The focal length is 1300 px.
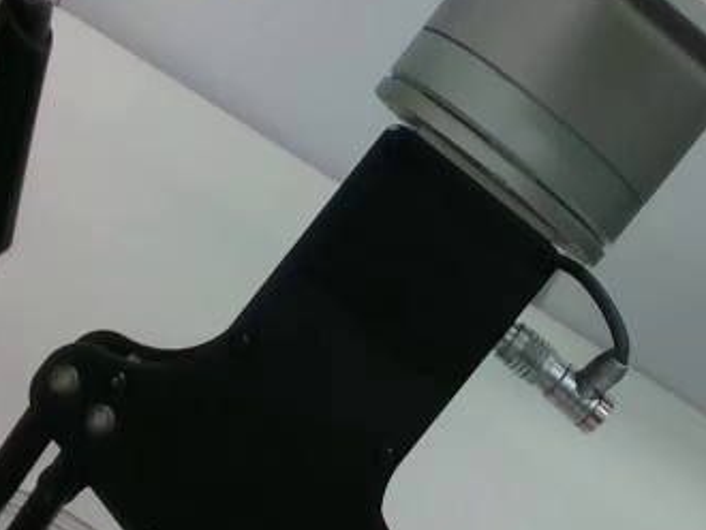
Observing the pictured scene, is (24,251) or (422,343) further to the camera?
(24,251)

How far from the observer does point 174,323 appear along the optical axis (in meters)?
0.54

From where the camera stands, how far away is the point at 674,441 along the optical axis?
2.514 ft

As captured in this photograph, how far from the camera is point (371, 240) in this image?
238mm

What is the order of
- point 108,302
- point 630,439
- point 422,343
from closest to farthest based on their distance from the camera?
point 422,343, point 108,302, point 630,439

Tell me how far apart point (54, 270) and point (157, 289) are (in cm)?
5.1

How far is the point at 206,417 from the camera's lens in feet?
0.79

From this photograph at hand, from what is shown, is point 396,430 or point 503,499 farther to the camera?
point 503,499

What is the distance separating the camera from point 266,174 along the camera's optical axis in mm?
815

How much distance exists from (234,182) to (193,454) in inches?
20.79

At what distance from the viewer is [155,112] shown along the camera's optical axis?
80.9cm

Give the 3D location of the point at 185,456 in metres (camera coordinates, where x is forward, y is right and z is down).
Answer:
(0.242, -0.031, 0.036)

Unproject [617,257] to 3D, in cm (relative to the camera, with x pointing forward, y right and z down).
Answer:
(85.9, 17.5, -0.5)

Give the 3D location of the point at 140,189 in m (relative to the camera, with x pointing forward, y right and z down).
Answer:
(0.668, -0.107, -0.038)

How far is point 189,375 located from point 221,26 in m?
0.69

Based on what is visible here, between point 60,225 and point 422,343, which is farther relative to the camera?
point 60,225

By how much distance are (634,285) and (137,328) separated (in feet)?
1.43

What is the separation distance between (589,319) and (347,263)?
0.65 m

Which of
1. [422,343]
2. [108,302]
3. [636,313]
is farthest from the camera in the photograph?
[636,313]

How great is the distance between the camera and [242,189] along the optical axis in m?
0.76

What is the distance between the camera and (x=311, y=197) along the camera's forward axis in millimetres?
818

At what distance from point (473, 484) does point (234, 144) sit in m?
0.36

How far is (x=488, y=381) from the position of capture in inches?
26.87
